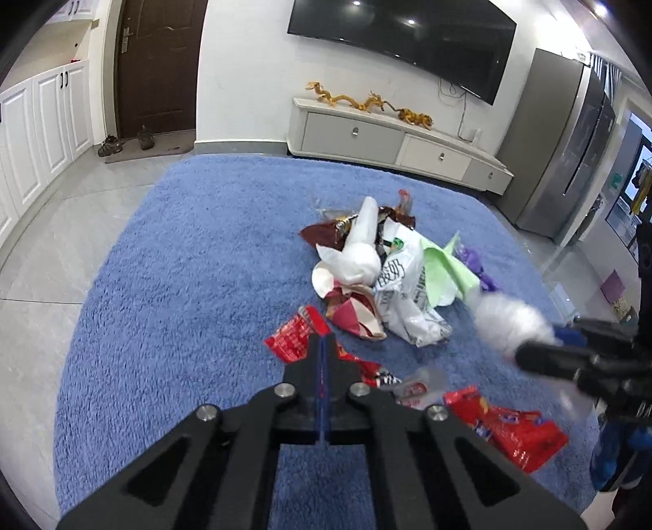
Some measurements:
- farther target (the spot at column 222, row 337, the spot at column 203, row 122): spot at column 203, row 122
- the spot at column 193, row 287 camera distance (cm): 18
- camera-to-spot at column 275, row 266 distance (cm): 21
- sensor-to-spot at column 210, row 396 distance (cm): 13
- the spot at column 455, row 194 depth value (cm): 42
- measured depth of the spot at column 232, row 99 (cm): 116
